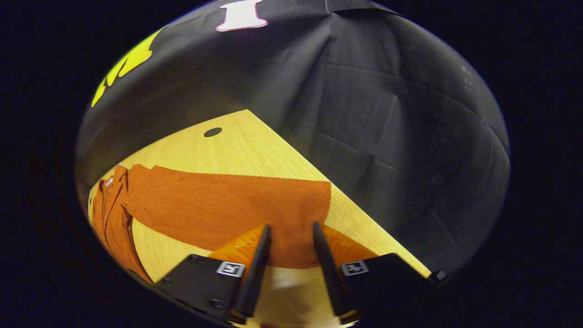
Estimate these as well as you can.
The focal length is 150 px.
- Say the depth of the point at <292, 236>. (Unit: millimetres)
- 128 mm
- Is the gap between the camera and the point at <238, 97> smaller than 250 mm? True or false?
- False
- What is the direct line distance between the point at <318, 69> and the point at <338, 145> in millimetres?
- 398 mm
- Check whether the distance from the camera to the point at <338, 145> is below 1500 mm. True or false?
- True
